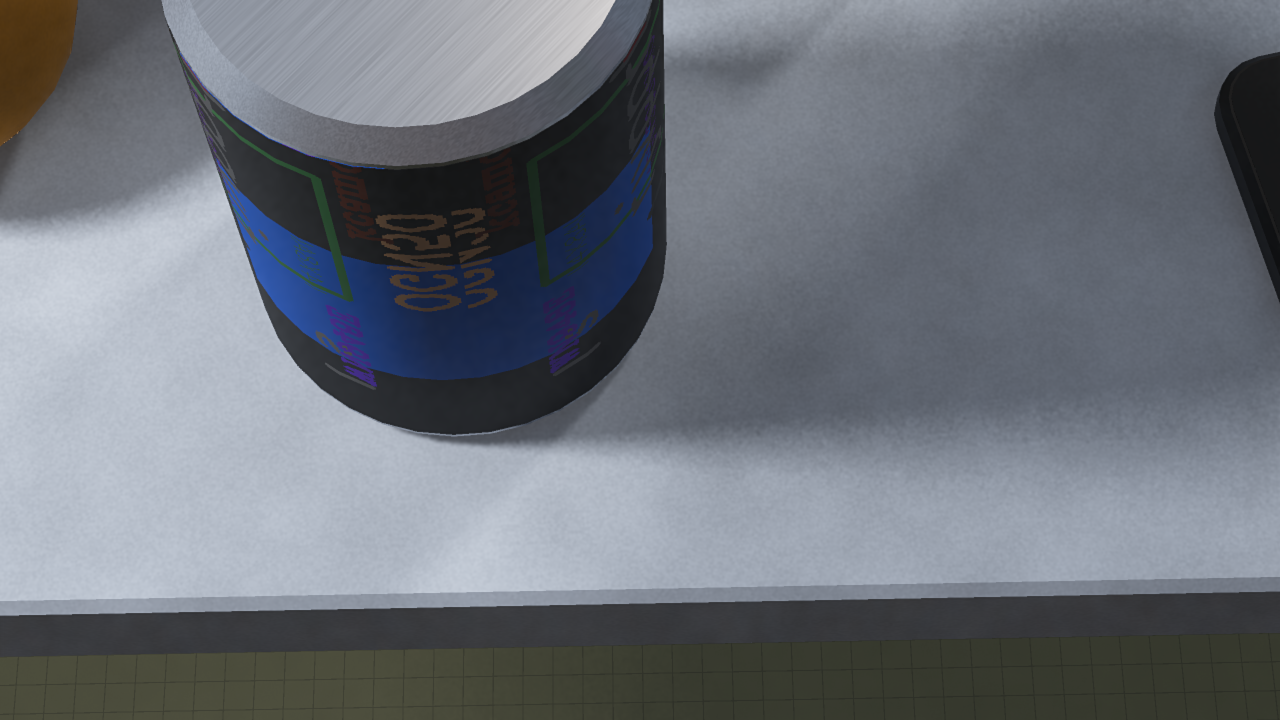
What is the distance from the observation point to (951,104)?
0.50 m

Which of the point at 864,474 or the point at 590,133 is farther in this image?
the point at 864,474

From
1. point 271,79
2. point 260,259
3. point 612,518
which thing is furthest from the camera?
point 612,518

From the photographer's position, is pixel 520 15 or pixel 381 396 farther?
pixel 381 396

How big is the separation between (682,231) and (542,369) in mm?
51

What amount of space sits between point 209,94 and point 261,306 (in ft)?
0.35

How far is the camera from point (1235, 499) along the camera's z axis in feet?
1.53

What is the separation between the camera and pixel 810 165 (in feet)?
1.62

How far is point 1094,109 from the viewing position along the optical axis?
0.50 m

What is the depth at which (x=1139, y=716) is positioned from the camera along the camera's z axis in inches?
53.50

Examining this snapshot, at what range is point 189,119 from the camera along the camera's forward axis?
1.643 feet

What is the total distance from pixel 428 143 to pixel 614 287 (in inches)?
3.00

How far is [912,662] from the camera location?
1.37m

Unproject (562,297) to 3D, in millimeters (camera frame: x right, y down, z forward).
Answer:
(-13, -10, 431)

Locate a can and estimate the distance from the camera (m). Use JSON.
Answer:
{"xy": [441, 192], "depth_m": 0.385}

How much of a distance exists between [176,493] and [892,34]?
15.9 cm

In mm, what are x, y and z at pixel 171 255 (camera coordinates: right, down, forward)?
(-86, -19, 489)

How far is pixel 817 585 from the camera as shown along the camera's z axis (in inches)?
18.19
